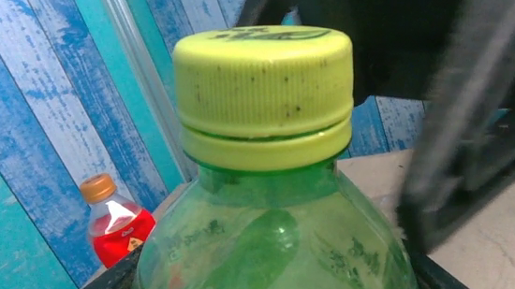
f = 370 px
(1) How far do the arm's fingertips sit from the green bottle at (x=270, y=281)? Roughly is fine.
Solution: roughly 4 centimeters
